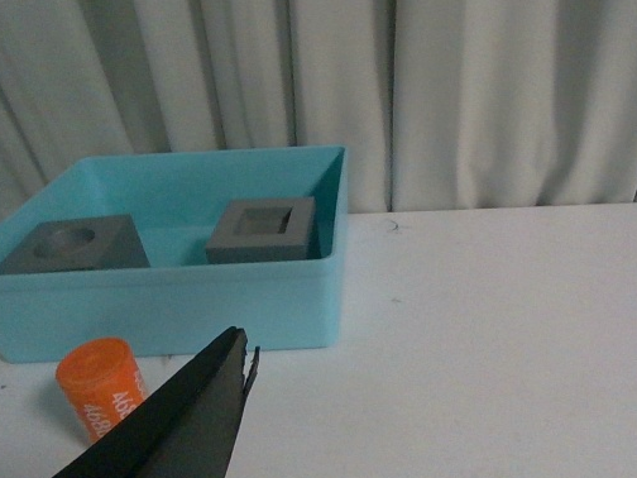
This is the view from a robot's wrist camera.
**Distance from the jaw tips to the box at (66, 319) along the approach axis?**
Still 23.9 centimetres.

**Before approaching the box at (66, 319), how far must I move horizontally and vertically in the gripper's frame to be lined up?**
Move the gripper 27.6 centimetres left and 21.0 centimetres down.

